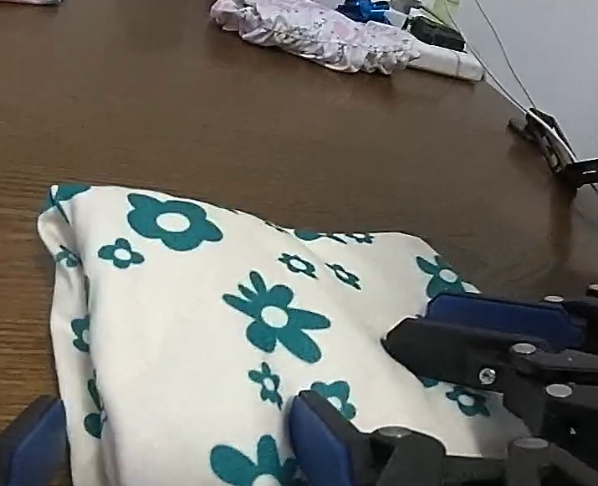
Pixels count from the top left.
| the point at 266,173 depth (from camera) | 36.8 cm. |
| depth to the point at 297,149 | 41.1 cm. |
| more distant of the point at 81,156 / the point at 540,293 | The point at 540,293. |
